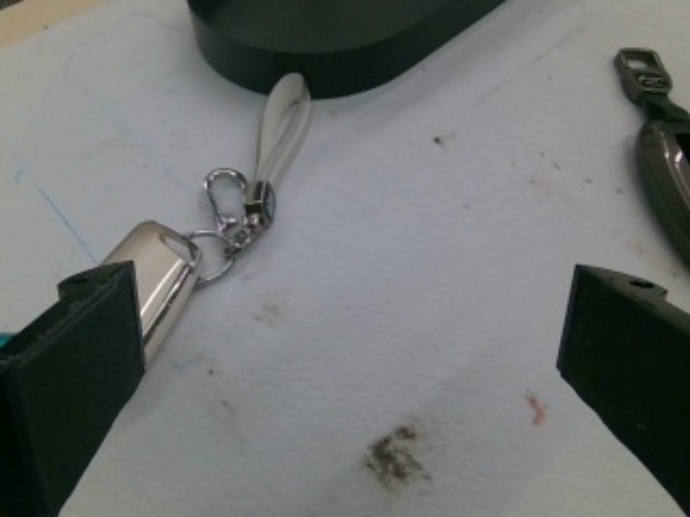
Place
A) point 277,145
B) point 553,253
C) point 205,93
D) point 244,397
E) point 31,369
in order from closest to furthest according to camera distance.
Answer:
point 31,369, point 244,397, point 553,253, point 277,145, point 205,93

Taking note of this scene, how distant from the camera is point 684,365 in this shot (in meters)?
0.074

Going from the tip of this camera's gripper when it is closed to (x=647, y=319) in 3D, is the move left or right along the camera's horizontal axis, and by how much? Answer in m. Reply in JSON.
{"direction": "right", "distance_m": 0.050}

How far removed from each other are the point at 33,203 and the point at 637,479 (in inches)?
10.97

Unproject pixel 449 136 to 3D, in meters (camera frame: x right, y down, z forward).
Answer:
(0.054, -0.064, 0.250)

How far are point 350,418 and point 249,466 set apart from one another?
0.040 meters

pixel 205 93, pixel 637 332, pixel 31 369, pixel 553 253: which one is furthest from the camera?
pixel 205 93

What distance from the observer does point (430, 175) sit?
0.235 metres

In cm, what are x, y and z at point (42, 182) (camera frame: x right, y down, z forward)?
(-15.5, -3.9, 22.6)

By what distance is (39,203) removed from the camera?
0.219 metres

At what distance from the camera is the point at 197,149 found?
240mm

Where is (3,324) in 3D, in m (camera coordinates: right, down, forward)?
(-0.145, 0.028, 0.185)

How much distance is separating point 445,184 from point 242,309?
11.5cm

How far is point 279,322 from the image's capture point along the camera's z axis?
7.55 inches

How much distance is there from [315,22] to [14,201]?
0.206 meters

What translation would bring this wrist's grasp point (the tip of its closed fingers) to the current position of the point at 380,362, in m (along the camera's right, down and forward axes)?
(0.014, 0.033, 0.071)

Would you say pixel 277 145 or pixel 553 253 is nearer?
pixel 553 253

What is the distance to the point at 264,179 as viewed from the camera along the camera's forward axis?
0.715 ft

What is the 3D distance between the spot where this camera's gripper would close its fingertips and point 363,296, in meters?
0.087

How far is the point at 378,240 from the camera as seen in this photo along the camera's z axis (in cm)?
21.5

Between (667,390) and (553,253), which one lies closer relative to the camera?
(667,390)

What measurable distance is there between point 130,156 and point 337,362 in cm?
15.4

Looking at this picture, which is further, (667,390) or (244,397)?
(244,397)

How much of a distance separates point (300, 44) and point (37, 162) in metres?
0.166

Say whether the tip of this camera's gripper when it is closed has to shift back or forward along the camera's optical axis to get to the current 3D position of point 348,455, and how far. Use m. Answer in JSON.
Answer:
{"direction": "forward", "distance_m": 0.053}

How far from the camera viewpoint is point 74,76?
268 mm

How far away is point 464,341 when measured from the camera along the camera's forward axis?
0.627 ft
